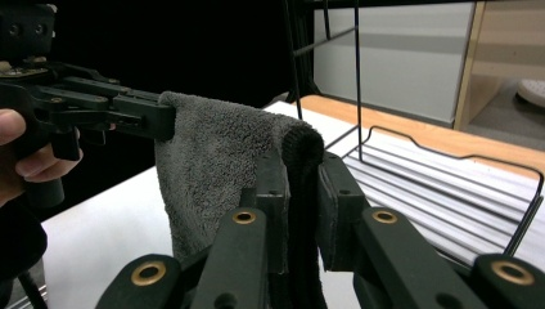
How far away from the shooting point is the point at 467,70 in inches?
49.34

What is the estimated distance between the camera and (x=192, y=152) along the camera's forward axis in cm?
17.2

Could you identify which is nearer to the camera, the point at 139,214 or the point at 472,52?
the point at 139,214

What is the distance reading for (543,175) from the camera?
34.1cm

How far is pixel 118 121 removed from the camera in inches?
7.20

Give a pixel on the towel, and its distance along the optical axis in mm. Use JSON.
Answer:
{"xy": [220, 160], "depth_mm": 148}

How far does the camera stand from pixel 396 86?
1.543 metres

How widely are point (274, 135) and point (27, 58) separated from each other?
0.658 feet

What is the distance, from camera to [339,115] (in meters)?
0.583

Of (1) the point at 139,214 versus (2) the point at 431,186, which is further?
(1) the point at 139,214

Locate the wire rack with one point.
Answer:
[451, 187]

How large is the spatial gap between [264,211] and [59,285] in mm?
383

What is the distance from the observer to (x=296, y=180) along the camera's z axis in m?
0.096

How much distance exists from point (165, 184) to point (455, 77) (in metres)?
1.491

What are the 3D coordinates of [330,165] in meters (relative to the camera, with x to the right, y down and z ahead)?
(0.020, 0.004, 0.096)

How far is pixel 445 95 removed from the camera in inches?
53.95

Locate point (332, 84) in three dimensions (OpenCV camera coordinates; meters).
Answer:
(0.407, -0.471, 1.884)

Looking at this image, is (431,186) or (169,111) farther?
(431,186)

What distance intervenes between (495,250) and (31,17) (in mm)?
430
